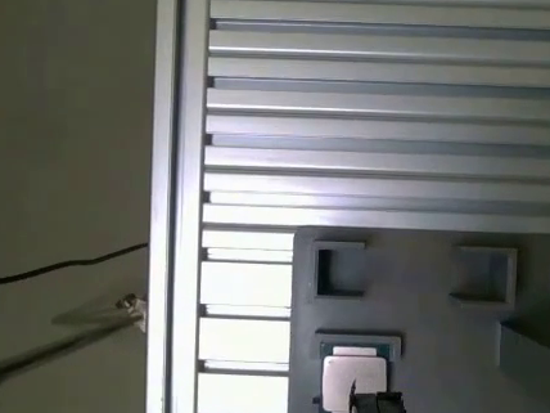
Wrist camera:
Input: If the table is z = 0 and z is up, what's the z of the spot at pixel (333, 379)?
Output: around 0.8 inches
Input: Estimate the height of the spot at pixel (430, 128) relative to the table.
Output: around 0.0 inches
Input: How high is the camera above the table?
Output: around 13.9 inches
